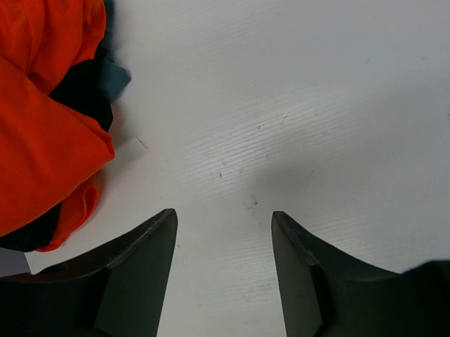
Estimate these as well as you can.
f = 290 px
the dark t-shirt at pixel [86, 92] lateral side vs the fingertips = Left.
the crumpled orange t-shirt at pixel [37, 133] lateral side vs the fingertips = Left.
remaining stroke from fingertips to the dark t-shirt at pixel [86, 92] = 14.7 centimeters.
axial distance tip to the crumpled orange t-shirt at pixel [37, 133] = 8.2 centimeters.
